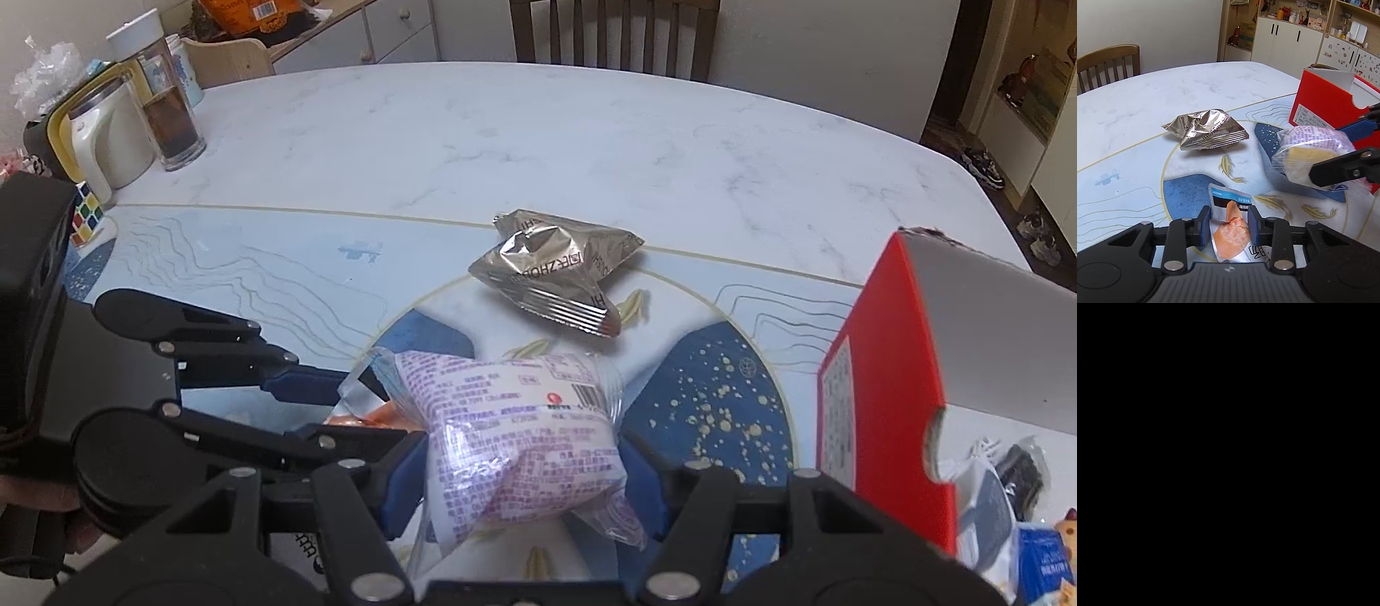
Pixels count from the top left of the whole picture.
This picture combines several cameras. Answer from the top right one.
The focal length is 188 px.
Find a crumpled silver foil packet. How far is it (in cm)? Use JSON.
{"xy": [1205, 132], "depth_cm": 22.3}
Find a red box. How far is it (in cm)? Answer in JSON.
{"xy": [1328, 106], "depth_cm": 25.3}
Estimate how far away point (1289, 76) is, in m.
0.56
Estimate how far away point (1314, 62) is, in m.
1.73
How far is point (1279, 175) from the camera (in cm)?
23.8
